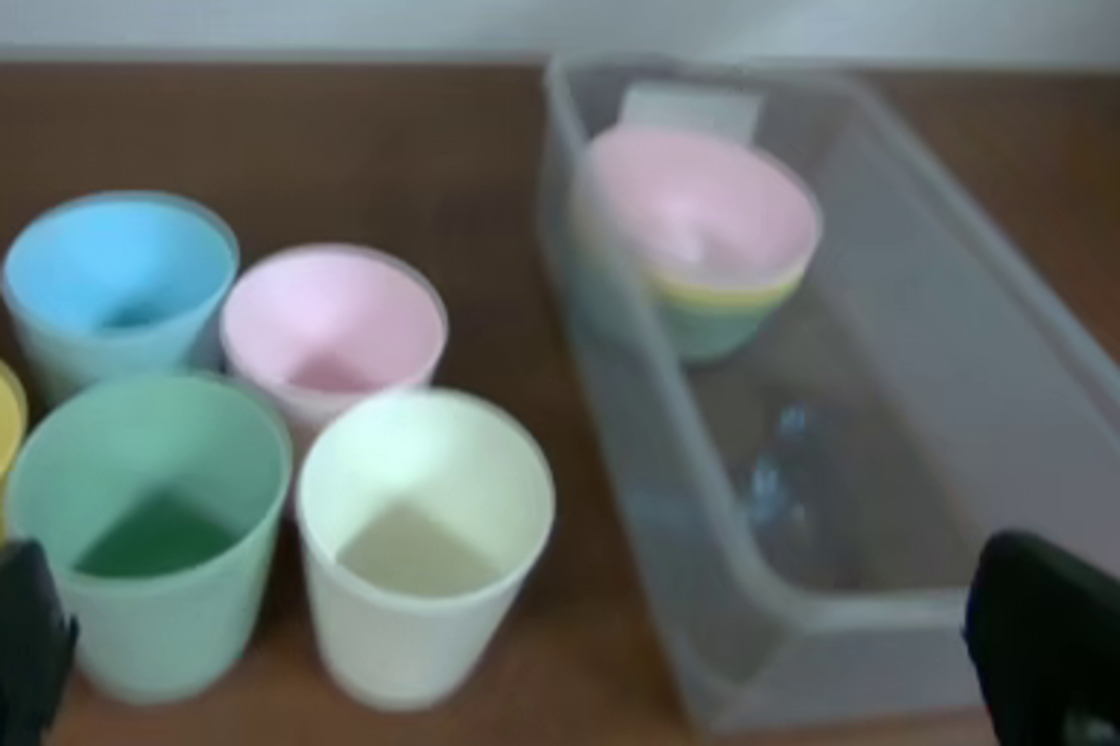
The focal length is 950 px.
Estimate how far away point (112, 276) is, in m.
0.37
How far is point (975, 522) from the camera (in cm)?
42.2
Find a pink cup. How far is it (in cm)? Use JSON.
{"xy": [331, 326], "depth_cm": 36.6}
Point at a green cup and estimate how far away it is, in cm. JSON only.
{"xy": [150, 478], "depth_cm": 31.9}
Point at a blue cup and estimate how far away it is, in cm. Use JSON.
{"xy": [118, 276], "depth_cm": 36.8}
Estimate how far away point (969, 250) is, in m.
0.44
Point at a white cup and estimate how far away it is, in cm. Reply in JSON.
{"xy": [422, 487], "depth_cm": 33.1}
